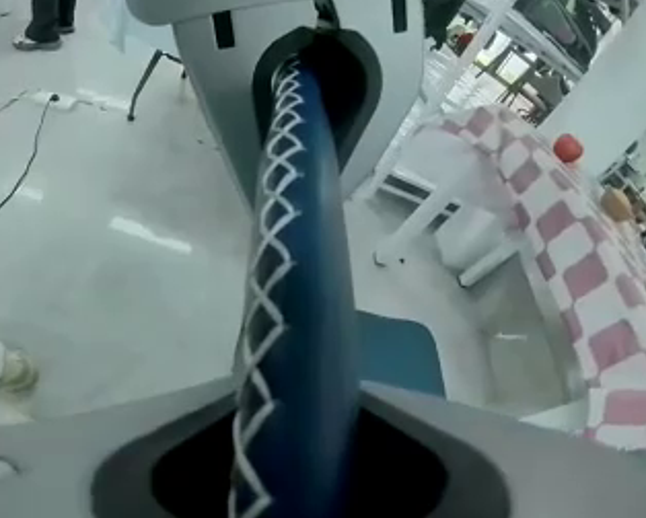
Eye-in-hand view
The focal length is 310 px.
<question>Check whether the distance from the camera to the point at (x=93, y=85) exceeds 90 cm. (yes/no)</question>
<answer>Yes</answer>
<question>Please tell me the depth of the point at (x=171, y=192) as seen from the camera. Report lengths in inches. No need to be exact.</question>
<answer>42 in</answer>
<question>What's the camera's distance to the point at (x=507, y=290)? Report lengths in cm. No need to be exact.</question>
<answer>133 cm</answer>
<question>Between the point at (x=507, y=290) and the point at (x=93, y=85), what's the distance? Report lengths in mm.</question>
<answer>2200 mm</answer>
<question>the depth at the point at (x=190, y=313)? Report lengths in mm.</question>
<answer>870 mm</answer>
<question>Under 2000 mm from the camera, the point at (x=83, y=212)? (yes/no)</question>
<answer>Yes</answer>
